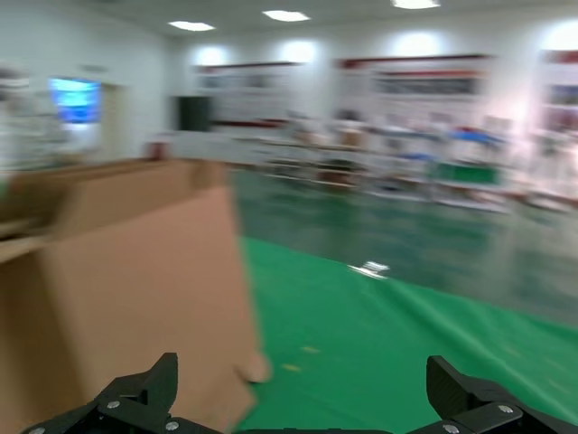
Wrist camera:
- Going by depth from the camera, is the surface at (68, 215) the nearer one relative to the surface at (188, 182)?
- yes
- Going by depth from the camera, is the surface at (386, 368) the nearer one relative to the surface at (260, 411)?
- no
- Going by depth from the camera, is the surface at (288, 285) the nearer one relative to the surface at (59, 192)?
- no
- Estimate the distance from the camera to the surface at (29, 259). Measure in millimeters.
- The surface at (29, 259) is at a depth of 244 millimetres.
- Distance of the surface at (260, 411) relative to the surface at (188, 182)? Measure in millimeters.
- As the crow flies, the surface at (188, 182) to the surface at (260, 411) is 279 millimetres.
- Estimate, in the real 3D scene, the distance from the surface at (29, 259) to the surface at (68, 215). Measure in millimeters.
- The distance from the surface at (29, 259) to the surface at (68, 215) is 38 millimetres.
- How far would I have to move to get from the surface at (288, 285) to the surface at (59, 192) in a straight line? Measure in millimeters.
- The vector from the surface at (288, 285) to the surface at (59, 192) has a length of 543 millimetres.
